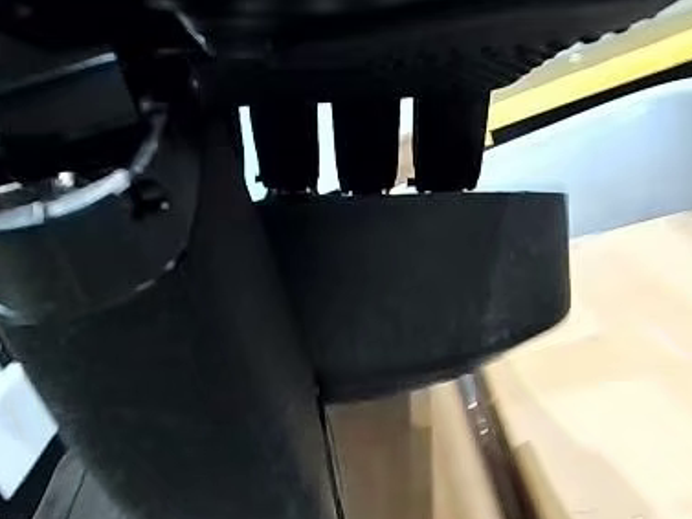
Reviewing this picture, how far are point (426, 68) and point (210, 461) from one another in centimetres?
5.4

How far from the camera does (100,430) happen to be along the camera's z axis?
0.063 m

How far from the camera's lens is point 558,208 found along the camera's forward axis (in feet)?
0.342

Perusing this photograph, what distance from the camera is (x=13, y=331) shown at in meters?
0.057

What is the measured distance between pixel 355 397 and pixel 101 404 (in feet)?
0.116

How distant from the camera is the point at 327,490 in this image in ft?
0.262

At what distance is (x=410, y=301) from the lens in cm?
8.4

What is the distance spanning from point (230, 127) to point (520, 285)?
2.20 inches

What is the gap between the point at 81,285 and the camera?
2.17 inches

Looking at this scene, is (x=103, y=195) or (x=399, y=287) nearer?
(x=103, y=195)

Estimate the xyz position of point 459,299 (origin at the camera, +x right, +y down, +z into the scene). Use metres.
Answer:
(0.017, 0.006, 0.088)

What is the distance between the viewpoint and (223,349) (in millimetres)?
63

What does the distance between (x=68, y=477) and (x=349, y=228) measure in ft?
1.129

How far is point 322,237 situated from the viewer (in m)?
0.077

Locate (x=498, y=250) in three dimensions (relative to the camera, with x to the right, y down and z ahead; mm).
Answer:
(24, -2, 93)

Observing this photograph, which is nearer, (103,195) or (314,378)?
(103,195)

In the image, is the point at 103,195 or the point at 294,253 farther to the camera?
the point at 294,253

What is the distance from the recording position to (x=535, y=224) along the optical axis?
0.324 ft

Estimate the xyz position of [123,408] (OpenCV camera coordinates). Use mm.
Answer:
(-26, 17, 62)

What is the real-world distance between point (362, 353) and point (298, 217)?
2.2 cm
